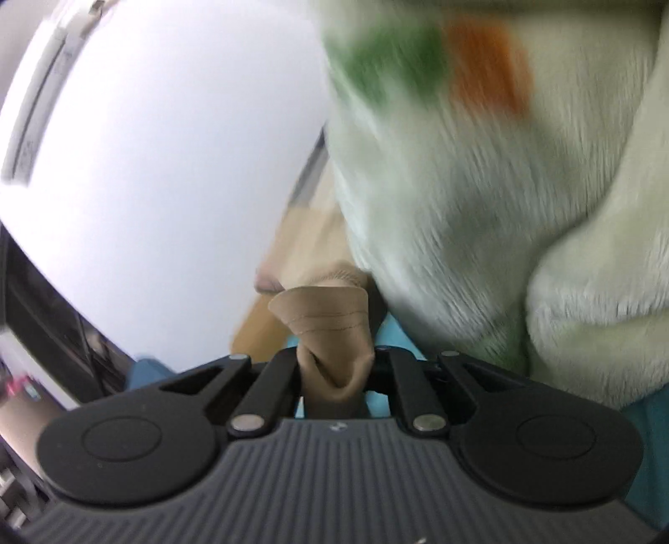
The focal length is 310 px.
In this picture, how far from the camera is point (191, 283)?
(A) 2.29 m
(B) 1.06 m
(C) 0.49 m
B
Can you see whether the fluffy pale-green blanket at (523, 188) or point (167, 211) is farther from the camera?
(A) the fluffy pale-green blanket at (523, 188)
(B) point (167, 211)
B
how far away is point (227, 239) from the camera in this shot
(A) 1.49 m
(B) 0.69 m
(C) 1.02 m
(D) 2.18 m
C
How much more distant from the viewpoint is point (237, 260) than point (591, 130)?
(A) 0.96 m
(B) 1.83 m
A
